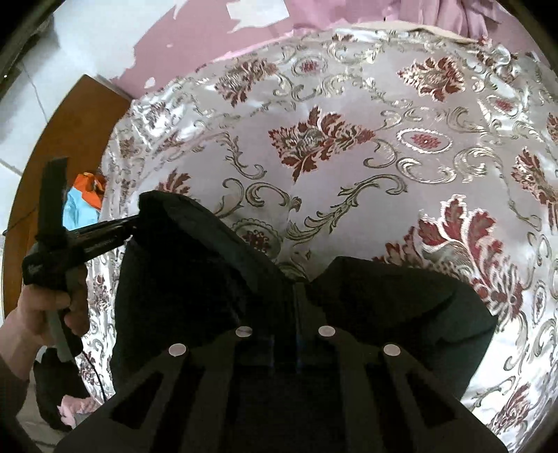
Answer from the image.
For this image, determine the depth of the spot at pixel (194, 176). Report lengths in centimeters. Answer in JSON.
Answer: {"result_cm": 34.9}
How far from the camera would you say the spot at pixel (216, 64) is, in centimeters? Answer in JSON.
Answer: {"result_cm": 51.2}
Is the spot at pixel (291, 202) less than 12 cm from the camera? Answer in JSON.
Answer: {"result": false}
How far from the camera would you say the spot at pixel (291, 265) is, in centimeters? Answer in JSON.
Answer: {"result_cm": 27.1}
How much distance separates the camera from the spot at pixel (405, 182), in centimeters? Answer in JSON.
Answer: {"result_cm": 22.8}
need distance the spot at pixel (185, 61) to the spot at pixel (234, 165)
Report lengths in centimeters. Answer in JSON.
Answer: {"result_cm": 79.0}
